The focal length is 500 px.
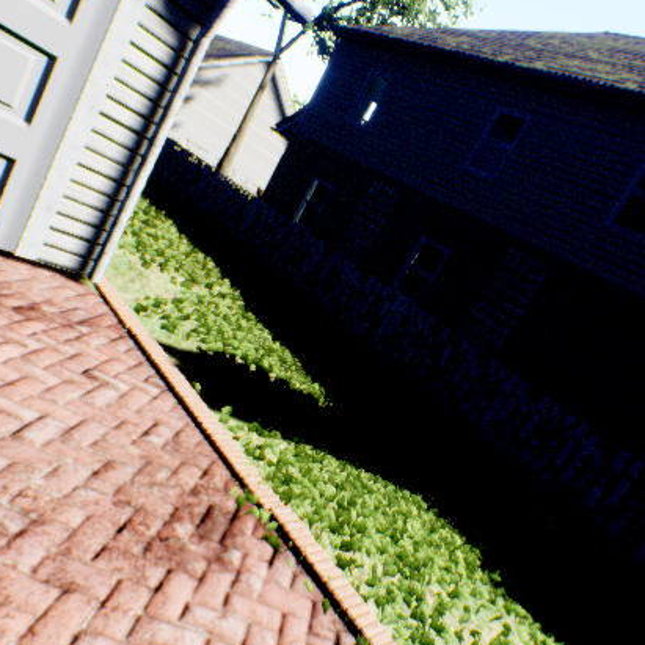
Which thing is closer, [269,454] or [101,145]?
[269,454]

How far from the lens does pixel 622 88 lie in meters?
9.89

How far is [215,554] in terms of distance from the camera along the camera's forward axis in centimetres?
290

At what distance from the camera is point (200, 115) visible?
4189cm

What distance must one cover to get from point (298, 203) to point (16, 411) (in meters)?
14.0

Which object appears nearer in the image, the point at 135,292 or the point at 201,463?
the point at 201,463

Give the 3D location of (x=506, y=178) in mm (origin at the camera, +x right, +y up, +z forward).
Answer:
(4320, 3340, 11536)

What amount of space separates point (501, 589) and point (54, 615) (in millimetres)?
3201

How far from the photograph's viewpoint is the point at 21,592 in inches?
86.7

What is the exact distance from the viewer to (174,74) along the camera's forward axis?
5242 mm

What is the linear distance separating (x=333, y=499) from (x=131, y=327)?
256 centimetres

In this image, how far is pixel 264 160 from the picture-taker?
152 feet

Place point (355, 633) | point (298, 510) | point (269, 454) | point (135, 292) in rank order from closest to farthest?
1. point (355, 633)
2. point (298, 510)
3. point (269, 454)
4. point (135, 292)

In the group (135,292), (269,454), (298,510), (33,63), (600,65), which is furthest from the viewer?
(600,65)

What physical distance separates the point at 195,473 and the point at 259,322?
147 inches

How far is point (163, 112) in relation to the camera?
525cm

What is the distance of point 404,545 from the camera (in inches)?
147

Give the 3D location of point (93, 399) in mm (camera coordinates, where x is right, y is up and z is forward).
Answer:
(-1583, -563, 3779)

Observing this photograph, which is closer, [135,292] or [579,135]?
[135,292]

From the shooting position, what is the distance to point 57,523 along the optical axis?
8.59 feet

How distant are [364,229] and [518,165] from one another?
14.8 feet

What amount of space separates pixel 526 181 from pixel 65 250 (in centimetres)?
947

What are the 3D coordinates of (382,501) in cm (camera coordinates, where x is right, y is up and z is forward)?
(53, -157, 424)
